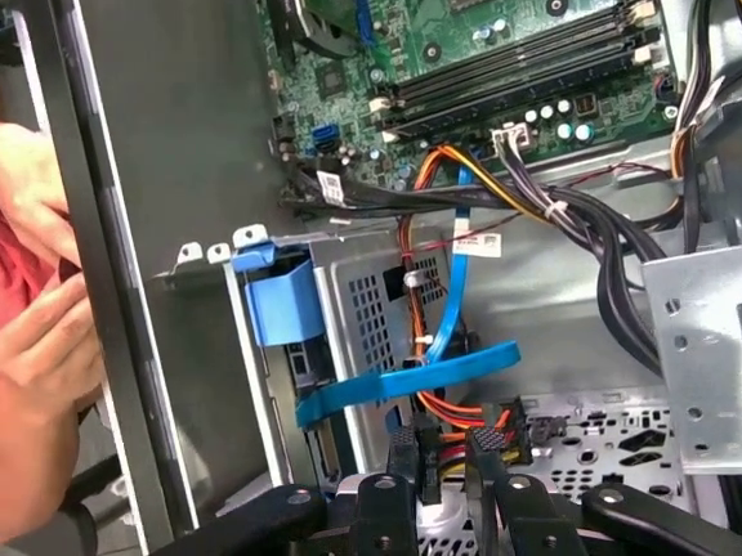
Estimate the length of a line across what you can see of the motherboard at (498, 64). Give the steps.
True size ≈ 25.3 cm
Edges: (269, 64), (670, 64)
Apparent size = 670 - 269 = 401 px
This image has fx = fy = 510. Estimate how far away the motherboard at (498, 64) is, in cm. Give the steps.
Depth = focal length × true size / apparent size = 510 × 25.3 / 401 = 32.2 cm
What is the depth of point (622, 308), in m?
0.185
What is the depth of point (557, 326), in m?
0.314
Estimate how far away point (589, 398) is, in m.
0.310
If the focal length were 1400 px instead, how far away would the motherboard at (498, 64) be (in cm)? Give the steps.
Depth = focal length × true size / apparent size = 1400 × 25.3 / 401 = 88.3 cm
